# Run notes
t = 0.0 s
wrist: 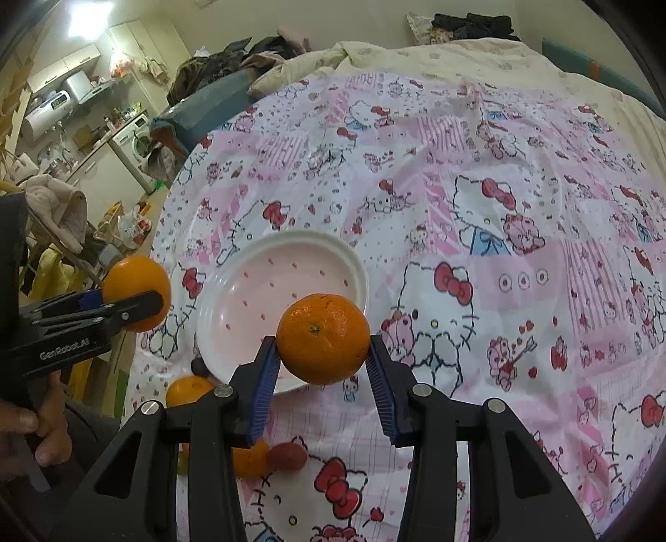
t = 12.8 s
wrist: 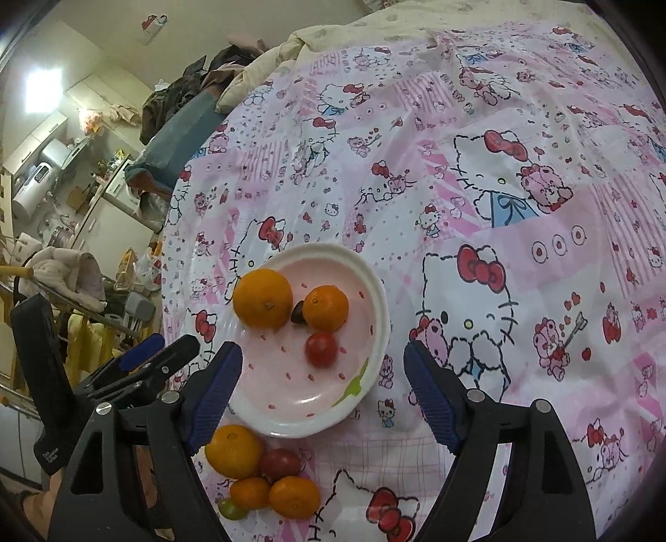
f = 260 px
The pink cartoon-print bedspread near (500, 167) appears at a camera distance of 20 cm.
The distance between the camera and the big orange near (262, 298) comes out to 24 cm.
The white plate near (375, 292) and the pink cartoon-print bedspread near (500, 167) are 18 cm apart.
